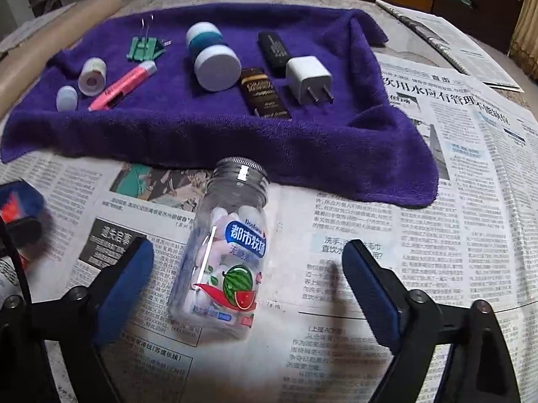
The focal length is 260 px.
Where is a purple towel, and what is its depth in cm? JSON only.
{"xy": [357, 147], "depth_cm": 12.7}
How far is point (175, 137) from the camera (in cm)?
14.5
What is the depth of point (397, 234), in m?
0.130
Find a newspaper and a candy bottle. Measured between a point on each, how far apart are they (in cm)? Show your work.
Newspaper: pixel (157, 368), depth ≈ 9.5 cm
Candy bottle: pixel (215, 288), depth ≈ 8.6 cm
Gap across the image ≈ 6.5 cm
Depth gap = 9.5 − 8.6 = 0.9 cm
Distance = √(gap across the image² + depth gap²) = √(6.5² + 0.9²) = 6.6 cm
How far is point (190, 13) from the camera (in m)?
0.273
